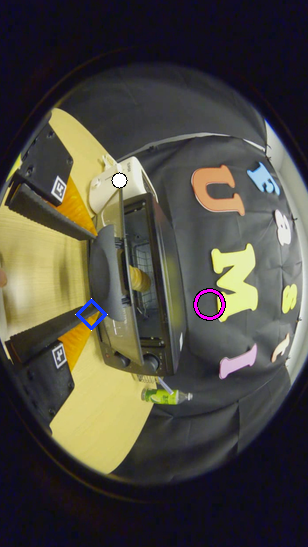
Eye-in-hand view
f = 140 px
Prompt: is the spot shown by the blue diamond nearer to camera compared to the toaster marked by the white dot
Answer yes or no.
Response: Yes

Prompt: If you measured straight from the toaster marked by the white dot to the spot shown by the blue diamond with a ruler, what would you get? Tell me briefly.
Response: Roughly 28.2 cm.

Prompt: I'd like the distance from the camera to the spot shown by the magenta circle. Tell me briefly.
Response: Close to 59.2 cm.

